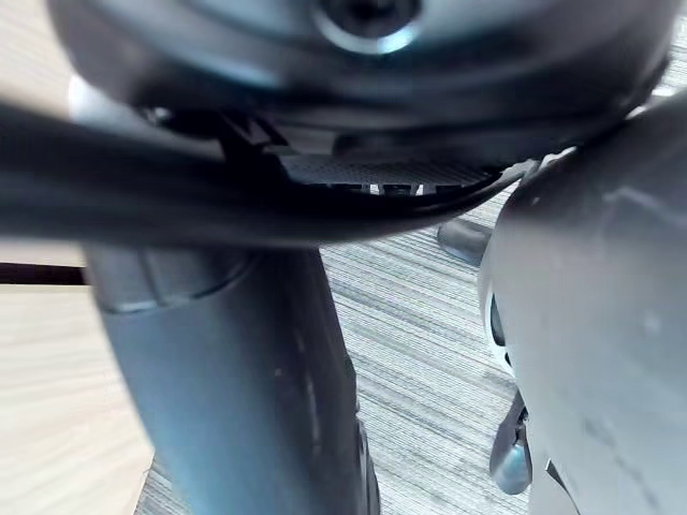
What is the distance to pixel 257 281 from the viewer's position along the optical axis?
2.15 inches

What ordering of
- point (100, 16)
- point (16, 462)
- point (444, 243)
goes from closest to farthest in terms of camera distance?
point (100, 16)
point (16, 462)
point (444, 243)

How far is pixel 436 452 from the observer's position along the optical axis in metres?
0.57

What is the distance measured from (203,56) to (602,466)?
0.10m

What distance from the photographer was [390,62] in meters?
0.04

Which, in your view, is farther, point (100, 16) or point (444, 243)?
point (444, 243)

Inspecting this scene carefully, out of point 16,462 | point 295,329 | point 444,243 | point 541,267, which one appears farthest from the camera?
point 444,243

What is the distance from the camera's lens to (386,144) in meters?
0.06

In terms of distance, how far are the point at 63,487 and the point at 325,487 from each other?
64.2 centimetres

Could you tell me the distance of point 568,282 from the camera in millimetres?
75

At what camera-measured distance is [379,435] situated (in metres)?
0.59

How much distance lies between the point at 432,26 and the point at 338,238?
0.04 m

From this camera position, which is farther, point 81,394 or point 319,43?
point 81,394

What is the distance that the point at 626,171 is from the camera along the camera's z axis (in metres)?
0.06

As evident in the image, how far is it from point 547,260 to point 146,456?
2.720 ft

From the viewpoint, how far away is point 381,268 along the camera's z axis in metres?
0.61

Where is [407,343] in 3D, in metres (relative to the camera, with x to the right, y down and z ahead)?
(0.105, 0.145, 0.592)

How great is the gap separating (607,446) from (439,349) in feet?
1.76

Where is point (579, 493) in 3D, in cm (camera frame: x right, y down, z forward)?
(5.6, 5.6, 7.9)

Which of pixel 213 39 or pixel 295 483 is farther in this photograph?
pixel 295 483

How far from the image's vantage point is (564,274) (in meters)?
0.08

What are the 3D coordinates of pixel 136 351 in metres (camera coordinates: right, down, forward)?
(-0.035, 0.014, 0.054)

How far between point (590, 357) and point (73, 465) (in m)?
0.67
